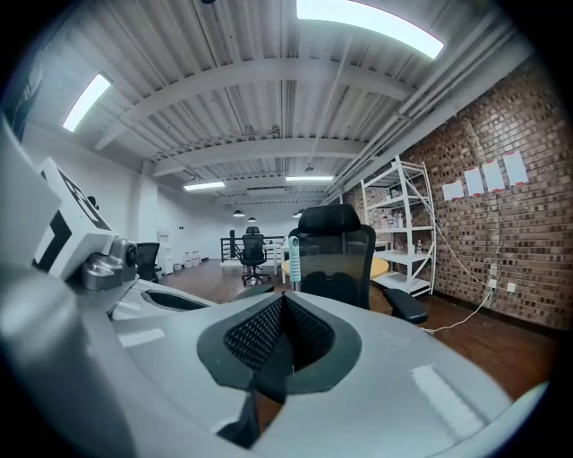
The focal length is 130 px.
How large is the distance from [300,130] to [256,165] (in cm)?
173.2

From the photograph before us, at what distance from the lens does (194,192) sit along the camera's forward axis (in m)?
4.55

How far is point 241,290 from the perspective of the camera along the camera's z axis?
2437 mm

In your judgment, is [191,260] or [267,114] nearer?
[267,114]

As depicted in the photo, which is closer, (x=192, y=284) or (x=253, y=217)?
(x=192, y=284)

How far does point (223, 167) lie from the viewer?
3513 millimetres

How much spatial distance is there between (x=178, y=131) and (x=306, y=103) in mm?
2379

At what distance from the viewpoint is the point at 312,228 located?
80.6cm

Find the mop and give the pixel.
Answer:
(293, 259)

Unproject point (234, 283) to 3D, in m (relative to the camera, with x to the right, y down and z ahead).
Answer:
(-1.180, 1.291, 2.822)

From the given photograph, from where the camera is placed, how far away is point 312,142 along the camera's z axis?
2563 mm

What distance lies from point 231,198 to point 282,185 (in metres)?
2.23

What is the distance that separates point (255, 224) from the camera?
208.55 inches

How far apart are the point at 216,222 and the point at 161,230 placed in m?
2.49

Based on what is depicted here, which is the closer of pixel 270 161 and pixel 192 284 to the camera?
pixel 192 284

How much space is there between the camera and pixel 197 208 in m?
4.88

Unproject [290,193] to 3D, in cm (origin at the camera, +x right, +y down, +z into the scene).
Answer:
(18.2, -132.6, 533.2)

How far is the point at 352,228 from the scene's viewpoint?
71.1 centimetres
